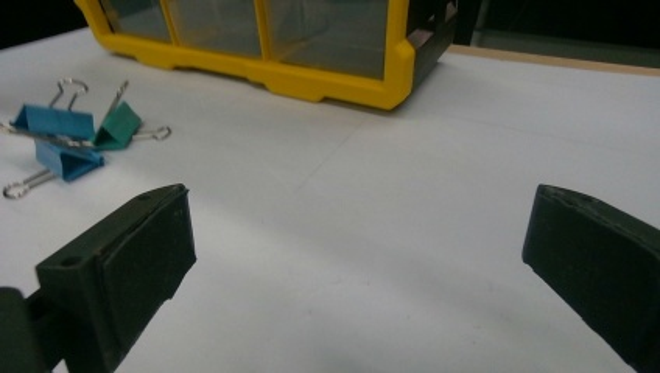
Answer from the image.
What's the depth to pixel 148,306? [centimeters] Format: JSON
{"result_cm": 6.9}

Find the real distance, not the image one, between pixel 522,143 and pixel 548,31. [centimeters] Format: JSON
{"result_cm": 131.6}

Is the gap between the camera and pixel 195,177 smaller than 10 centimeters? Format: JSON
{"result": false}

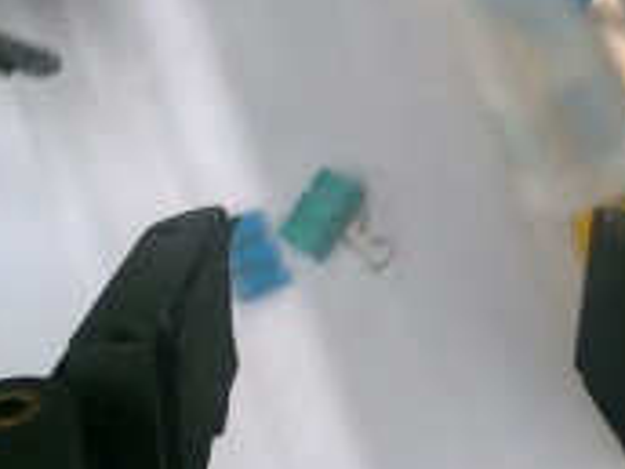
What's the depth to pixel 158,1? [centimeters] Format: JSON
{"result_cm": 43.0}

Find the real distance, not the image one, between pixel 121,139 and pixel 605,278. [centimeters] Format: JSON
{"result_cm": 35.7}

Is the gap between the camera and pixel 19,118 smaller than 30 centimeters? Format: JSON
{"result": false}

